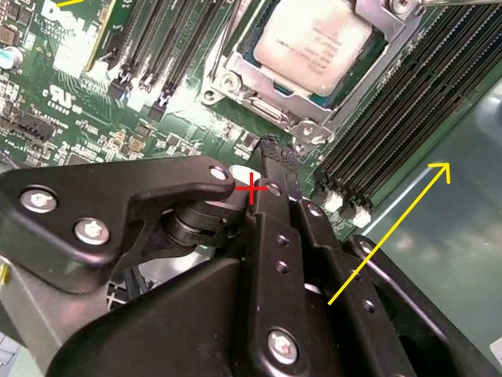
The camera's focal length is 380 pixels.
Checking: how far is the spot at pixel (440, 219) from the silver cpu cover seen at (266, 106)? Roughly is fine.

10 centimetres

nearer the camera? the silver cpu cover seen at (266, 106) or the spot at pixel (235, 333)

The spot at pixel (235, 333)

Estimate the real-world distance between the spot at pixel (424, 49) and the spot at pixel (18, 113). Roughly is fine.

21 centimetres

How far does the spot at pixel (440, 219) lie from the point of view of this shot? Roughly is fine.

18 centimetres

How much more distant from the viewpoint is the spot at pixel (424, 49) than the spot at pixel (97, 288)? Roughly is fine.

11 centimetres

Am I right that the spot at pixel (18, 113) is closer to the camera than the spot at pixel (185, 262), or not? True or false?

True

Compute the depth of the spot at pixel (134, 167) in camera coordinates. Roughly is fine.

10 centimetres

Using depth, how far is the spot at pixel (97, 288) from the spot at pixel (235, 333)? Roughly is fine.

3 centimetres

